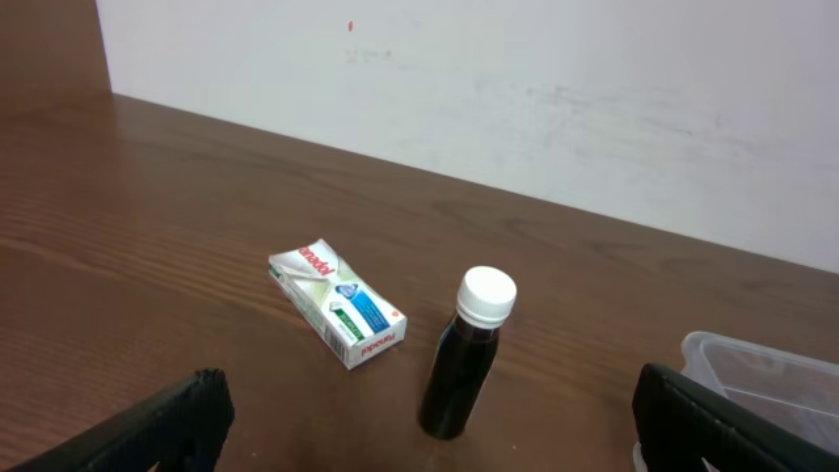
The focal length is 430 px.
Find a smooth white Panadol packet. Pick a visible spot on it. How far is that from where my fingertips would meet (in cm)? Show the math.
Where the fingertips would meet: pixel (418, 388), depth ~ 9.5 cm
Smooth white Panadol packet: pixel (354, 319), depth ~ 29.6 cm
Ahead = object depth - fingertip depth = 29.6 - 9.5 = 20.1 cm
Right of the fingertips ~ -4.6 cm
Down from the fingertips ~ 2.3 cm
Total distance = sqrt(ahead**2 + right**2 + down**2) = sqrt(20.1**2 + (-4.6)**2 + 2.3**2) = 20.7 cm
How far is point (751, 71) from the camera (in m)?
0.49
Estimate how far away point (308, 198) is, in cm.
48.7
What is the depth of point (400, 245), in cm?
44.3
